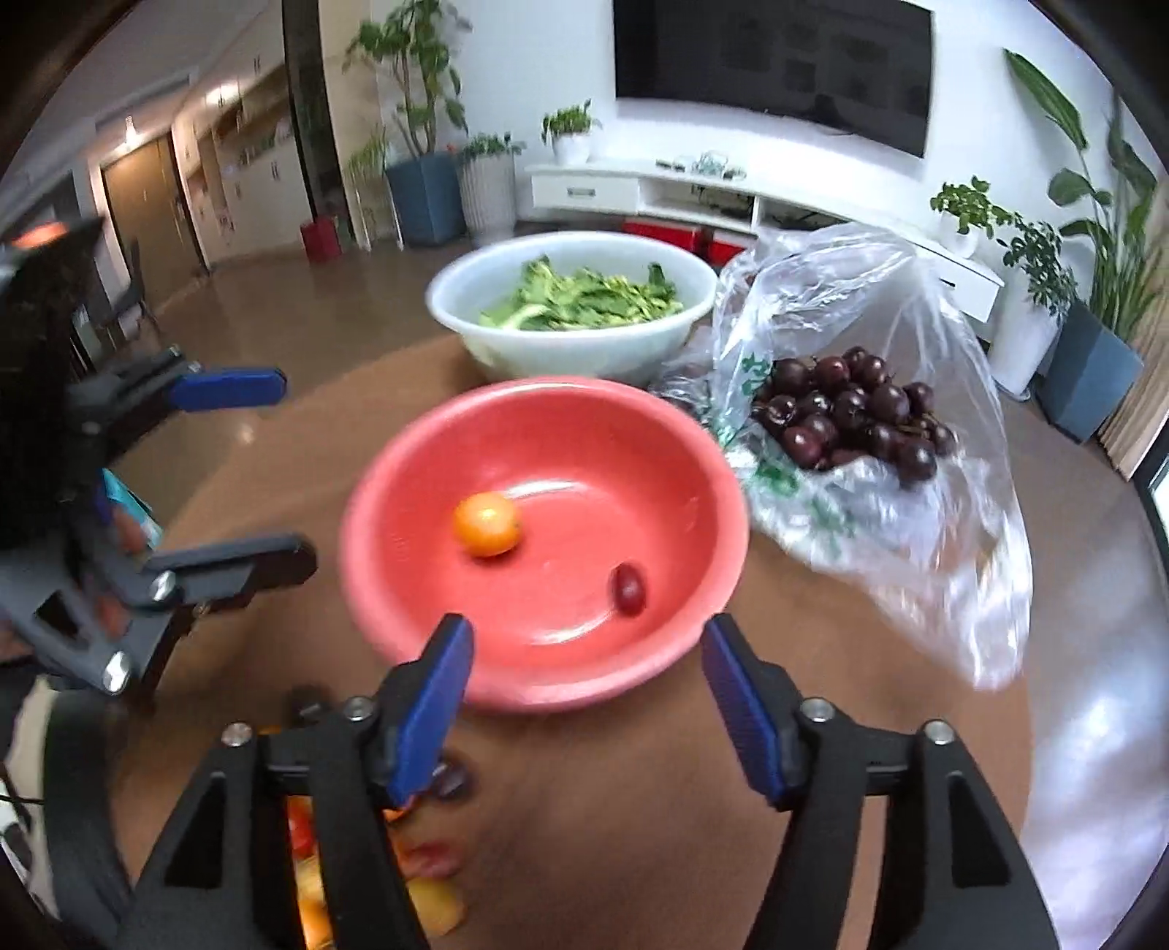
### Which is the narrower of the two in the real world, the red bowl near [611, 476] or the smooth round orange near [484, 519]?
the smooth round orange

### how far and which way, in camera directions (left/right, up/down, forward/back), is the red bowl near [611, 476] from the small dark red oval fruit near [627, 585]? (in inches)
left 0.2 inches, up 2.3 inches and forward 2.1 inches

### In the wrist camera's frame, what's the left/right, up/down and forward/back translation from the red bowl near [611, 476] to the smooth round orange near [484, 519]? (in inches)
left 2.8 inches, down 1.0 inches and back 1.6 inches

